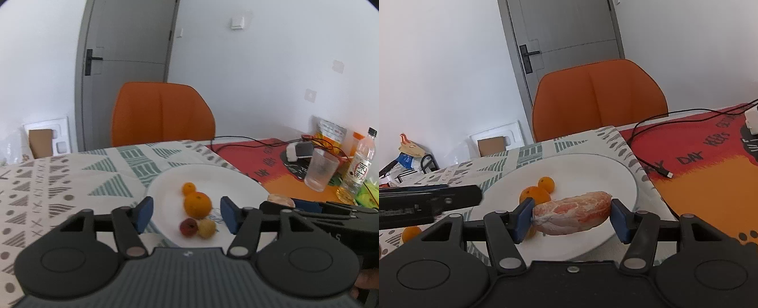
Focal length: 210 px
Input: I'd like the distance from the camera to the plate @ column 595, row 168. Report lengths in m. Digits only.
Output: 0.292
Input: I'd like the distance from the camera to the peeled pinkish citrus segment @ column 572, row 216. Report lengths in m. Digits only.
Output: 0.114
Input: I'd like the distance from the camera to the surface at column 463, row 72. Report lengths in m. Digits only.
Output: 1.491
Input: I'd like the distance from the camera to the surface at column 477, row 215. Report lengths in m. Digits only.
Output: 0.241
